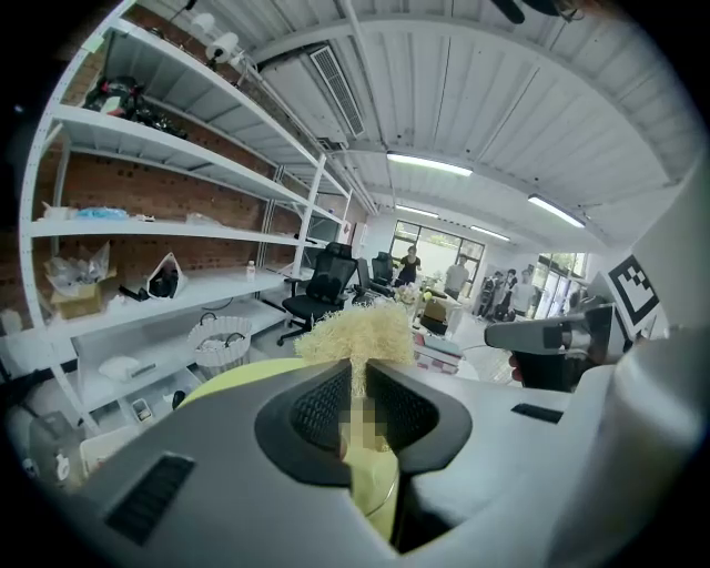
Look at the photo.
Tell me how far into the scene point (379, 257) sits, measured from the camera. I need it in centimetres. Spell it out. Three hundred fifty-five centimetres.
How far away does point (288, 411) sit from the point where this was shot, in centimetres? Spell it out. Five centimetres.
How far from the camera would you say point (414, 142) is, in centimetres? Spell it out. Two hundred eight centimetres.
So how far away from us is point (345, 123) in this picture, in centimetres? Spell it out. One hundred sixty-nine centimetres.
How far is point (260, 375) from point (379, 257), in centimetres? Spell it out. Three hundred thirty-four centimetres.
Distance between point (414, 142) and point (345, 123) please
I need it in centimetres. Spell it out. One hundred eleven centimetres.
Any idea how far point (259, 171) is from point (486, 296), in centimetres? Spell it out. Six hundred twenty-eight centimetres.
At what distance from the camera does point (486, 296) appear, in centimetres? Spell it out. Four hundred forty-nine centimetres.
